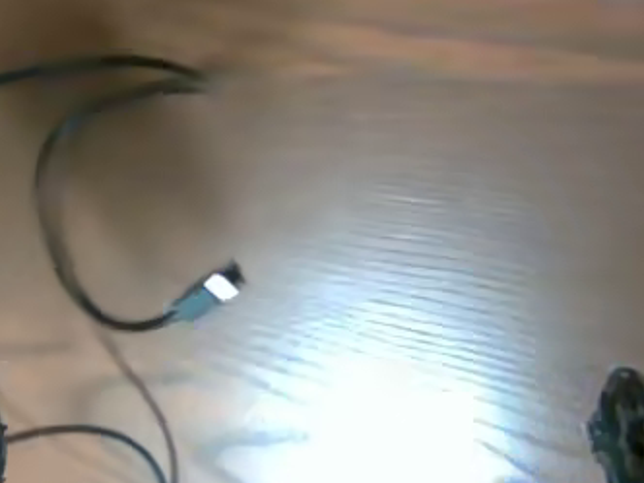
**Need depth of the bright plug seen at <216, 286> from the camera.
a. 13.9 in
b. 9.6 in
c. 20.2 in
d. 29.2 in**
a. 13.9 in

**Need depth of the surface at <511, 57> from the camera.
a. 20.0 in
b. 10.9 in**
b. 10.9 in

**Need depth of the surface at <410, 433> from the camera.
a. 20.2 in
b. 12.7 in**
b. 12.7 in

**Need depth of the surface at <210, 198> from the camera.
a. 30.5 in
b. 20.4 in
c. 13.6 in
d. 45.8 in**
c. 13.6 in

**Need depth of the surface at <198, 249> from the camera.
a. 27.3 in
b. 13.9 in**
b. 13.9 in

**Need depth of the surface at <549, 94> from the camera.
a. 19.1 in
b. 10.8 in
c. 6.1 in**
b. 10.8 in

